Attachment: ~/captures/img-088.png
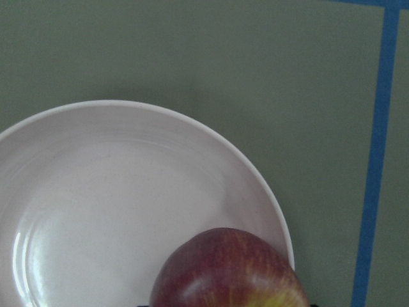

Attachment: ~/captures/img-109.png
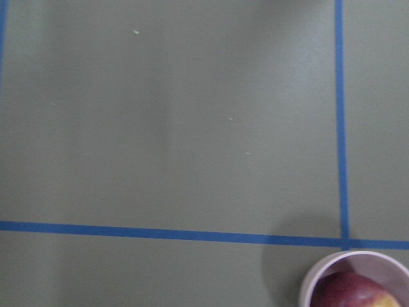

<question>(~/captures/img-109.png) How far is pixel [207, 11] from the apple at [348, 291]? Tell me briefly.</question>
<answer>Best guess: 12.5 inches.</answer>
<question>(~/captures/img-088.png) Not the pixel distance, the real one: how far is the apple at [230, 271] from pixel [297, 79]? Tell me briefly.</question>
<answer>Around 4.8 inches, point to point.</answer>
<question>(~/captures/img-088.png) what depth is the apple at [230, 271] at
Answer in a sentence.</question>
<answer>The apple at [230, 271] sits about 5.4 inches away.</answer>
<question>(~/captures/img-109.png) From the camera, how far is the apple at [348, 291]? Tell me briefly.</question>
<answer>Roughly 11.0 inches.</answer>
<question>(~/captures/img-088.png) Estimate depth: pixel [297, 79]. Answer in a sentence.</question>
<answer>The depth is 7.4 inches.</answer>
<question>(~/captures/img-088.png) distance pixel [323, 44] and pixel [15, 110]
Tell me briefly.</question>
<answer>Straight line: 7.7 inches.</answer>
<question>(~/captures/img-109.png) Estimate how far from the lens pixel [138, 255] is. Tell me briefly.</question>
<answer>About 12.0 inches from the camera.</answer>
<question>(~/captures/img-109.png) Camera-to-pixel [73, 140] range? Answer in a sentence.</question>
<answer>Its depth is about 12.1 inches.</answer>
